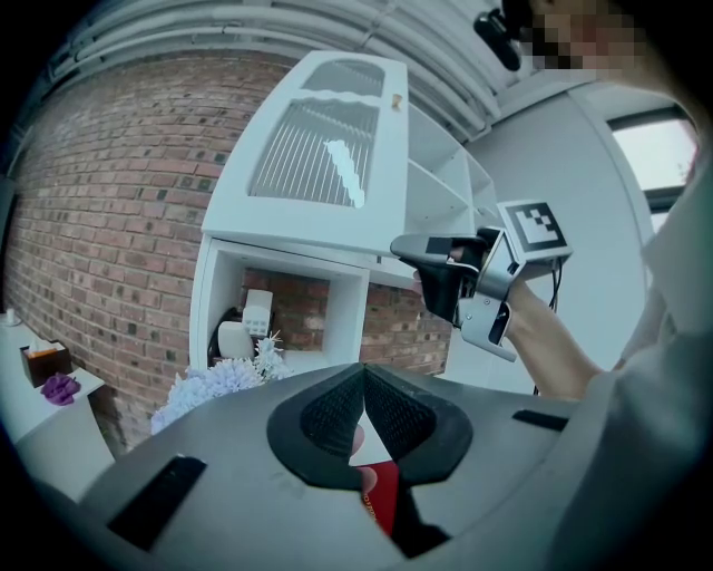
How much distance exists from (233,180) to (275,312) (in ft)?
1.325

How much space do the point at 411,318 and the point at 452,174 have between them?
0.674 metres

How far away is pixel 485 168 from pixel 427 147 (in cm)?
85.2

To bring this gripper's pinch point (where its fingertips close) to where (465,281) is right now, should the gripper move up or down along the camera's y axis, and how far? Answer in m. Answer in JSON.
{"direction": "up", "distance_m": 0.054}

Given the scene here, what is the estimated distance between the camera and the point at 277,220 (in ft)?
0.667

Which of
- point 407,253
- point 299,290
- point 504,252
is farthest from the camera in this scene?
point 299,290

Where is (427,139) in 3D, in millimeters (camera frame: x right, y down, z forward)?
(284, -597, 554)

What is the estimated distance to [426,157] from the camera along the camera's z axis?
2.131 ft

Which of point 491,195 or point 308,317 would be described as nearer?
point 308,317

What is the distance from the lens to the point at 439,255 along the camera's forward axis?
169mm

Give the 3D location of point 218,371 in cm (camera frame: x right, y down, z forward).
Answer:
(-13.4, 8.6, 12.1)

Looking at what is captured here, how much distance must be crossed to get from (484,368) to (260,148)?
1.049 m

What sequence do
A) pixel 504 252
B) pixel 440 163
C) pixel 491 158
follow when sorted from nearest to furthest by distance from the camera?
1. pixel 504 252
2. pixel 440 163
3. pixel 491 158

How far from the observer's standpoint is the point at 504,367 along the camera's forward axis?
23.46 inches

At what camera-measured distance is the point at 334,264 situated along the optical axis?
0.294 m

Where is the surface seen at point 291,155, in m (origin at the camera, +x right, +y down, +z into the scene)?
(-0.122, -0.226, 0.246)

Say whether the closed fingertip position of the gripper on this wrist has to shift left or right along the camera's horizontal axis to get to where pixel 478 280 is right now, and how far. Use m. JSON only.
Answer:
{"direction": "right", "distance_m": 0.098}

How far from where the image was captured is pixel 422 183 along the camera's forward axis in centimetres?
46.3

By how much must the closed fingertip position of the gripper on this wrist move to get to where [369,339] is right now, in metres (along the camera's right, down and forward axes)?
(0.031, 0.181, 0.551)

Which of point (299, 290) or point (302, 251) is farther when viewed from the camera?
point (299, 290)

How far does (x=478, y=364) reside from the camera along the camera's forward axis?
648mm

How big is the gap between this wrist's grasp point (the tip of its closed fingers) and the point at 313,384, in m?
0.047

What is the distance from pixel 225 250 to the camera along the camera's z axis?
8.50 inches

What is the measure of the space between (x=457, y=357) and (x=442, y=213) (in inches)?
27.63

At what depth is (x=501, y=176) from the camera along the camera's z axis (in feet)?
2.889

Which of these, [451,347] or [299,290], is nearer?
[299,290]

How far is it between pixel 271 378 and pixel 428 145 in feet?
3.007
